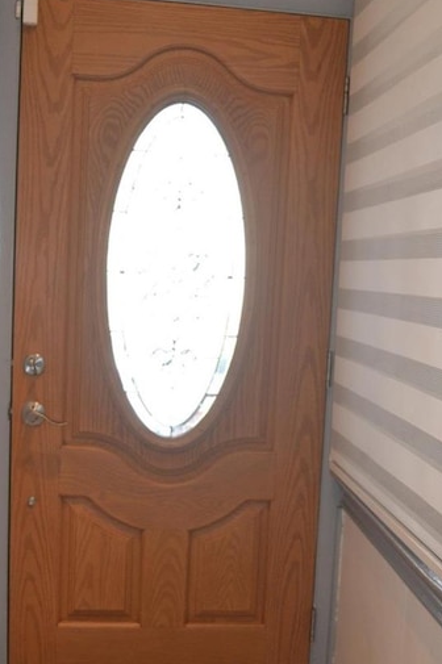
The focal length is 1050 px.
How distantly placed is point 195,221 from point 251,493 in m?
0.89

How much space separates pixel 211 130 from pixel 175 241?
359 millimetres

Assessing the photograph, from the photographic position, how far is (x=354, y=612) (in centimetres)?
308

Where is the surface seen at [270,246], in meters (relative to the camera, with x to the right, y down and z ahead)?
(0.16, -0.27, 3.35)

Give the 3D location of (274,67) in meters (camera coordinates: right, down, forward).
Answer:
(0.17, -0.82, 3.30)

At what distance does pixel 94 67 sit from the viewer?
3.25 m

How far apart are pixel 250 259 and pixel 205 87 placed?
54 centimetres

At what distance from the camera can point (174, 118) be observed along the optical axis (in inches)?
130

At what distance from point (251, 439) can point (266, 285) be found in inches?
19.6

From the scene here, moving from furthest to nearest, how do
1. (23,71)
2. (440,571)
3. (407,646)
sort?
1. (23,71)
2. (407,646)
3. (440,571)

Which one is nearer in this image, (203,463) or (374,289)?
(374,289)

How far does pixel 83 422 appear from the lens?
331 centimetres

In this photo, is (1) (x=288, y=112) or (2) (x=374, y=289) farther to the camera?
(1) (x=288, y=112)

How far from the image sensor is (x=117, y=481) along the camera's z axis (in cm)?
333

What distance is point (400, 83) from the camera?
266cm

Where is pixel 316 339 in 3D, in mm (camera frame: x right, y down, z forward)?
(308, 26, 3370)

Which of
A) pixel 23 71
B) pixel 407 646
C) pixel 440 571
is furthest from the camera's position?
pixel 23 71

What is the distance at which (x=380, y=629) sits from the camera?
2.74 m

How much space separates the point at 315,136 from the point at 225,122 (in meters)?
0.28

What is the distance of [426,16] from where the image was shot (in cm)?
246

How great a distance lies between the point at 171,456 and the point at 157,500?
5.8 inches

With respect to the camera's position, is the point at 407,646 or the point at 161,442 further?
the point at 161,442

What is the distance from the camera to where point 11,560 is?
3323mm
